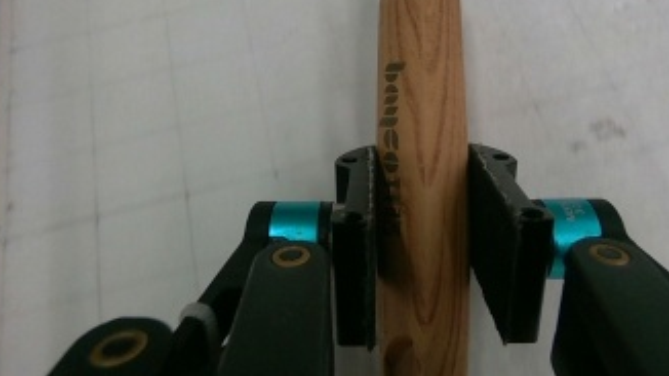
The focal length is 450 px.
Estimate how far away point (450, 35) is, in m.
0.093
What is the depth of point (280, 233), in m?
0.073
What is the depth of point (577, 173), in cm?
11.6
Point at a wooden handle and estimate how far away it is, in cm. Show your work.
Location: (421, 93)
Edges: (384, 175), (464, 175)
Span in pixels = 464 - 384 = 80 px
True span ≈ 1.5 cm
Depth = focal length · true span / span in pixels = 450 · 1.5 / 80 = 8.4 cm
